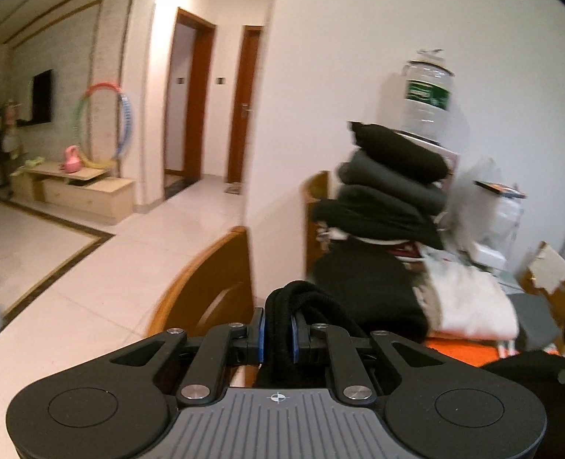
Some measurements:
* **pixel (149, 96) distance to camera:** 208.8 cm.
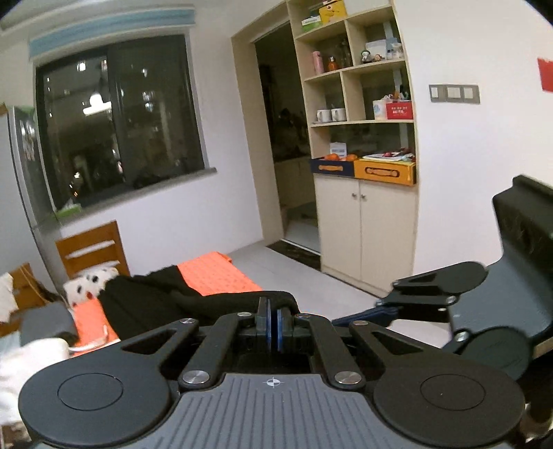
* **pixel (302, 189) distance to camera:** 345.4 cm.
